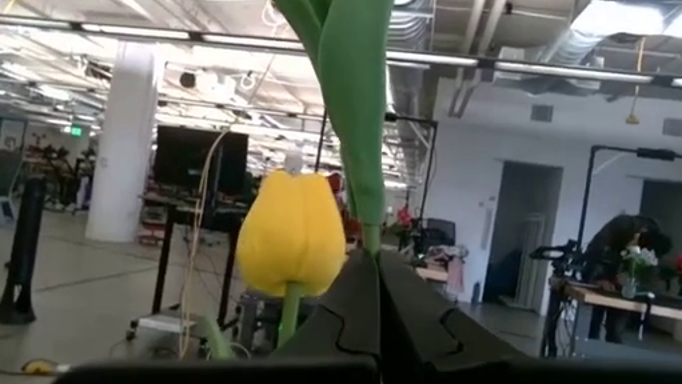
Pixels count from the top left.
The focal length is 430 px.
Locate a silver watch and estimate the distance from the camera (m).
No silver watch in view, so I can't say.
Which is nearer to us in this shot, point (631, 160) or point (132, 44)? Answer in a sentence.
I'd say point (631, 160).
